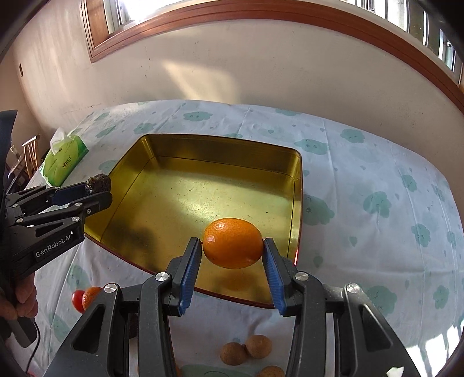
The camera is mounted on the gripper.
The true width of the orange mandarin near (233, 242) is 4 cm.
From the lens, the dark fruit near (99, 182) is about 15 cm away.
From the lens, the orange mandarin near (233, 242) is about 10 cm away.
